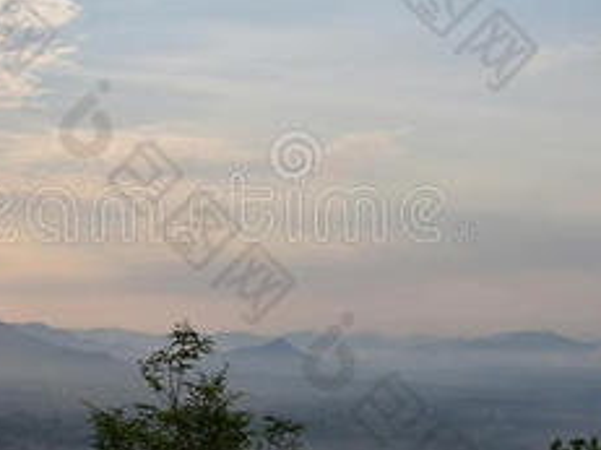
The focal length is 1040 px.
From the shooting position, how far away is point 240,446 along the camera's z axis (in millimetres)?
23180

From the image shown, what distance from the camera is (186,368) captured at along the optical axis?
79.7 feet

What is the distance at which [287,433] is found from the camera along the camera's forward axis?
24775 mm

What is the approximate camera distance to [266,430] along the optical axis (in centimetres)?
2345

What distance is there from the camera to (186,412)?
75.0 feet

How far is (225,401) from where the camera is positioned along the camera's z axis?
78.4 feet
